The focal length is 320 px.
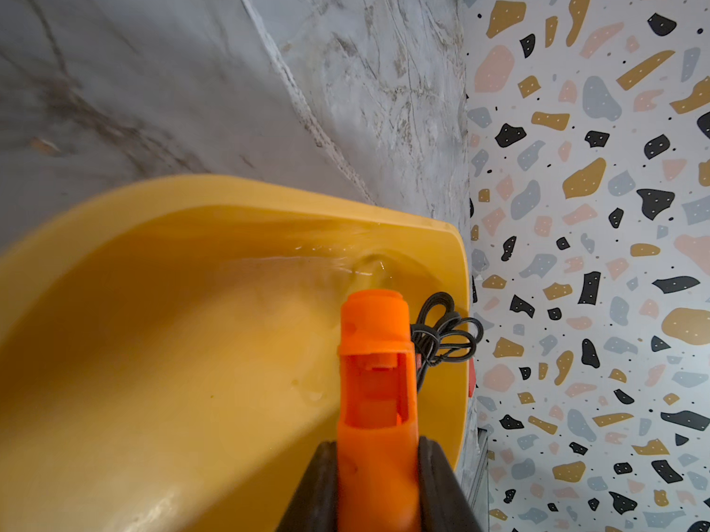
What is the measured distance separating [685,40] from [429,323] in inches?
18.26

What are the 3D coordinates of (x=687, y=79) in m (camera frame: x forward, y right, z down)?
(0.361, 0.402, -0.212)

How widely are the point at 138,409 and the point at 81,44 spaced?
4.21 inches

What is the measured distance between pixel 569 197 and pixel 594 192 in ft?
0.102

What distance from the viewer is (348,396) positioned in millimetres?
78

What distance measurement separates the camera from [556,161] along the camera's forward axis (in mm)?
452

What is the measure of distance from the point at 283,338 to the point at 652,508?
2.388 ft

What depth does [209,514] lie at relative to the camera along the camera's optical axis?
131 mm

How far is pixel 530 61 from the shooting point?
1.434 ft

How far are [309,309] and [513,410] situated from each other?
569 mm

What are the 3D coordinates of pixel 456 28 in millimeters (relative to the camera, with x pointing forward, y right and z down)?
(389, 125, -271)

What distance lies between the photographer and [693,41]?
35.1 cm

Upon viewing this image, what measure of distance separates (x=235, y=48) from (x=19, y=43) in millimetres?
70

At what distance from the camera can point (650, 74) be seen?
1.237 ft

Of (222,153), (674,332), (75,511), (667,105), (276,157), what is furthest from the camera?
(674,332)

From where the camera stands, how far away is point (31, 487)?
0.298 ft

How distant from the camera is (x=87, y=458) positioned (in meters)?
0.100

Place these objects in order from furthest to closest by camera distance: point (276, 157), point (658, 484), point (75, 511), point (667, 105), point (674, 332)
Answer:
point (658, 484)
point (674, 332)
point (667, 105)
point (276, 157)
point (75, 511)

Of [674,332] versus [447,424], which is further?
[674,332]

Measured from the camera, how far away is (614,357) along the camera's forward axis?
469mm

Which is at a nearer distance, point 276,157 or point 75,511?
point 75,511

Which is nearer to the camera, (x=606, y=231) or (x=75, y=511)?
(x=75, y=511)

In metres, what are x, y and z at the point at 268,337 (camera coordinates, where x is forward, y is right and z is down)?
(0.156, -0.041, 0.033)
